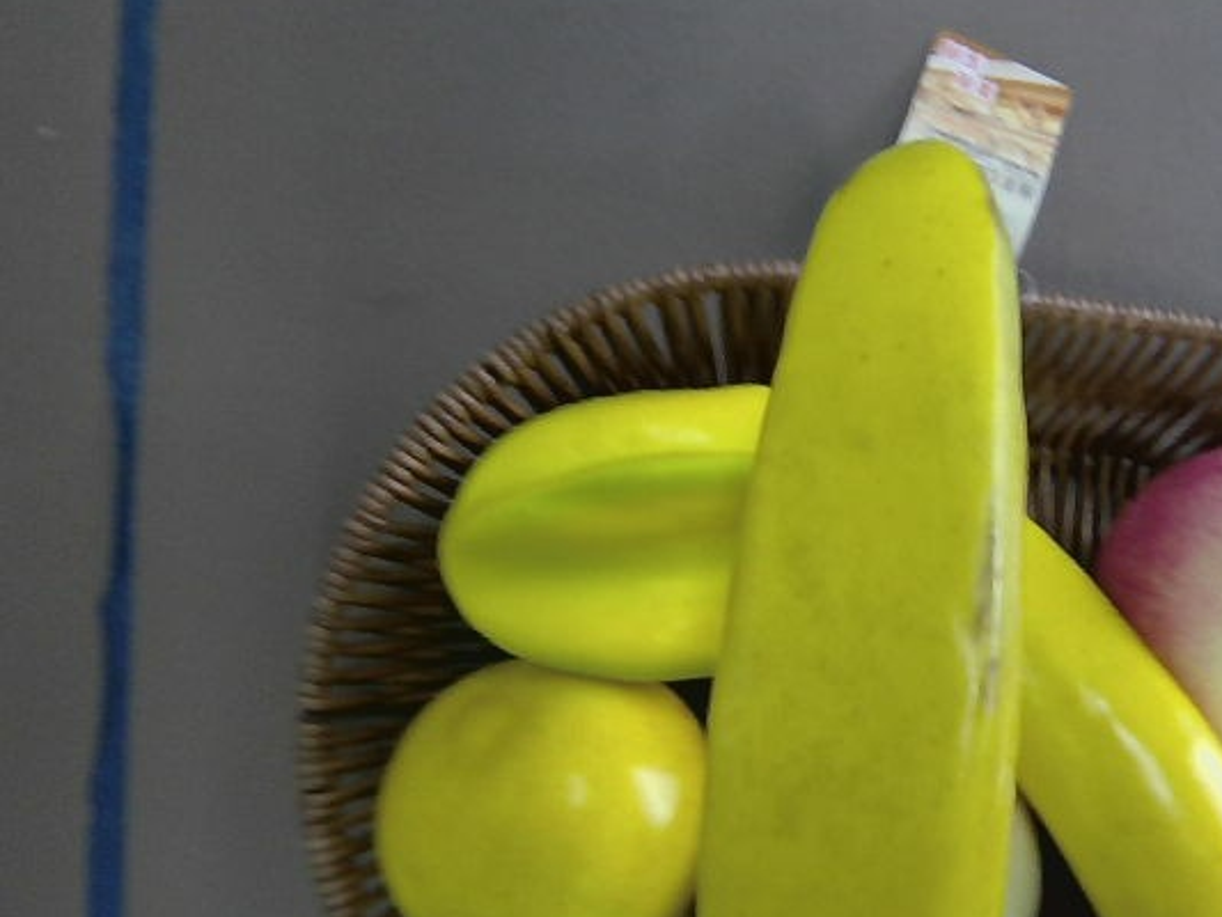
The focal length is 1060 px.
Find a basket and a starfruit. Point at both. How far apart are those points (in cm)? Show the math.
Basket: pixel (393, 622), depth: about 25.9 cm
Starfruit: pixel (597, 530), depth: about 22.9 cm
Difference in the image plane: about 5.9 cm
Depth difference = 25.9 - 22.9 = 3.0 cm
Straight-line distance = sqrt(difference in the image plane^2 + depth difference^2) = sqrt(5.9^2 + 3.0^2) = 6.6 cm
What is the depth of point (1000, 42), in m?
0.304
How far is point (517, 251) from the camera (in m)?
0.293
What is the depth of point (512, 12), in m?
0.292
